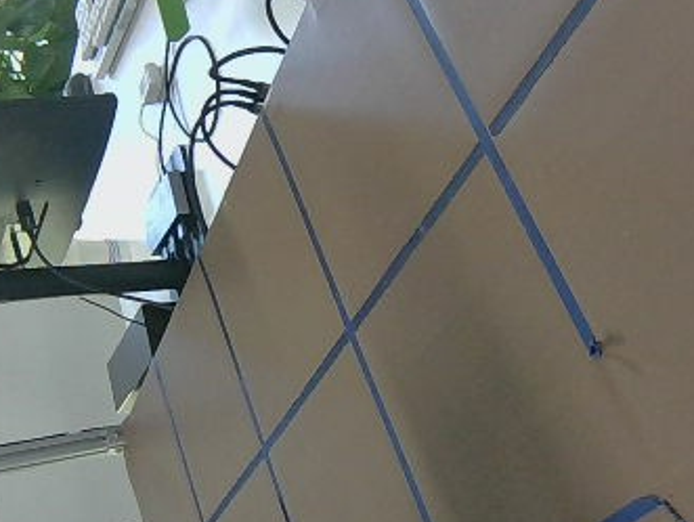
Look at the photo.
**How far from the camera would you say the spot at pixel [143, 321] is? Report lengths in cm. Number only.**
131.0

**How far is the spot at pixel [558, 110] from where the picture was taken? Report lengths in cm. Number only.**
55.9

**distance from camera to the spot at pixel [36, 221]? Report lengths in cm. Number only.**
122.3

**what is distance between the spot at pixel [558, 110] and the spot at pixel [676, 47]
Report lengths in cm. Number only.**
9.1

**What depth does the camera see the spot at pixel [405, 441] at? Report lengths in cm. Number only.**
74.1

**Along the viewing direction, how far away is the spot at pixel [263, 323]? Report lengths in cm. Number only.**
95.4

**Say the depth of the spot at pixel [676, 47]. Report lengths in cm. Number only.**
48.0

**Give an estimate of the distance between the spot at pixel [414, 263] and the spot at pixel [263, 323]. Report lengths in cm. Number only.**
28.5

